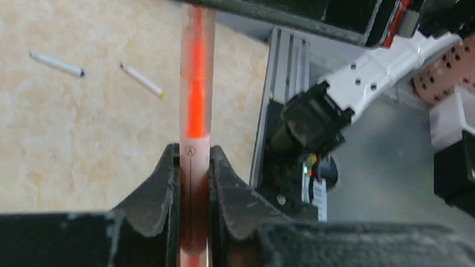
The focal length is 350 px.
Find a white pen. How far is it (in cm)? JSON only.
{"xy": [130, 71], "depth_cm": 56.1}
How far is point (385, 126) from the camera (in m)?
0.693
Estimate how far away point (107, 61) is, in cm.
56.1
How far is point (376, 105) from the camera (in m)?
0.721
